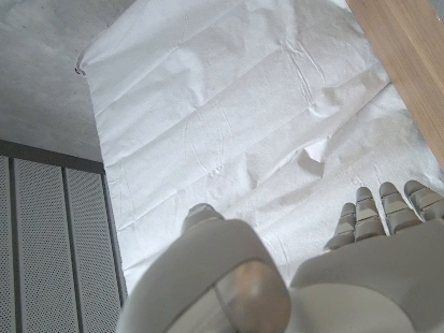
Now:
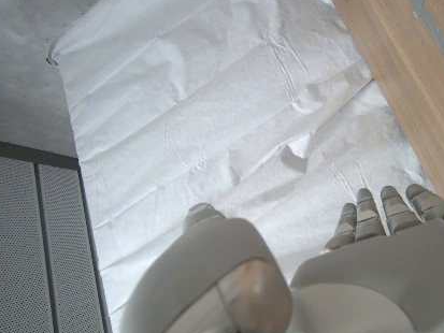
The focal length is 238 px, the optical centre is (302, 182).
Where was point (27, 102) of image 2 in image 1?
[56, 110]
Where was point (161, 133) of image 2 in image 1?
[181, 138]
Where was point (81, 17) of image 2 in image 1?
[106, 29]
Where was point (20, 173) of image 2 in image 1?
[50, 176]
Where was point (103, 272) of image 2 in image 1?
[127, 272]
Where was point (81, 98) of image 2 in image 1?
[106, 105]
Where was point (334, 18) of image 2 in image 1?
[351, 23]
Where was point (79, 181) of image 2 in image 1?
[102, 184]
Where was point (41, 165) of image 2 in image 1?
[68, 169]
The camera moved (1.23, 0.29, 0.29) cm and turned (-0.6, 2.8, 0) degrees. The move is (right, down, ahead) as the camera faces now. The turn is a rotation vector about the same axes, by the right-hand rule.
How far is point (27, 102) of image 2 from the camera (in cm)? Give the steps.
In image 1: (56, 110)
Lens distortion: small, but non-square pixels can throw off triangulation
Depth by eye ≈ 106.3 cm
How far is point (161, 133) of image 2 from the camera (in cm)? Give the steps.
In image 1: (181, 138)
Lens distortion: small
Corrected for the turn = (181, 138) rotated by (0.6, -2.8, 0) degrees = (166, 134)
Disparity in x = 166 - 161 = 5 px, too small to triangulate
Depth by eye ≈ 68.5 cm
